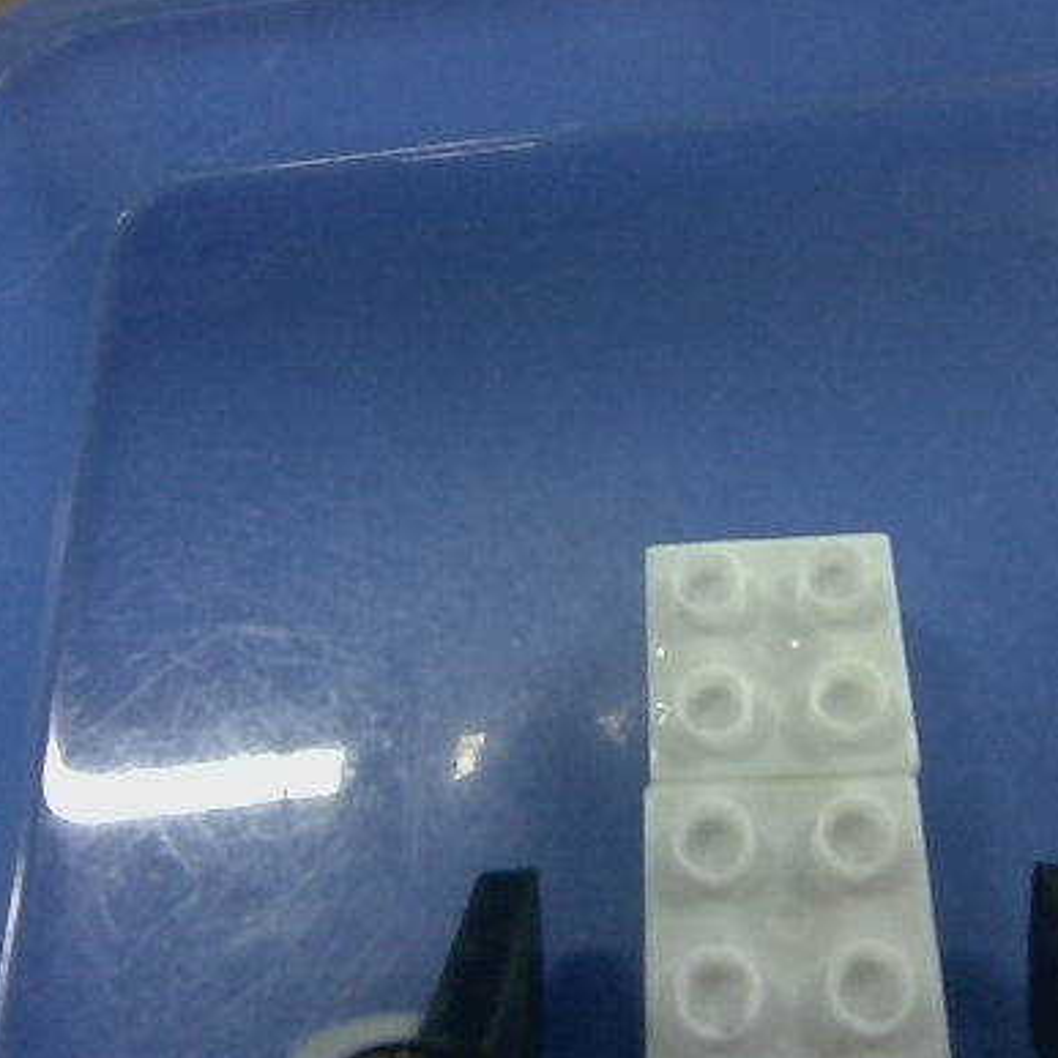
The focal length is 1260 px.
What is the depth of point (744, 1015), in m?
0.13
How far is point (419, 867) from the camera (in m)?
0.16
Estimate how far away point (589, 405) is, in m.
0.20
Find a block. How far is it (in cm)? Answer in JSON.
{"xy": [777, 668], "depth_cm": 15.5}
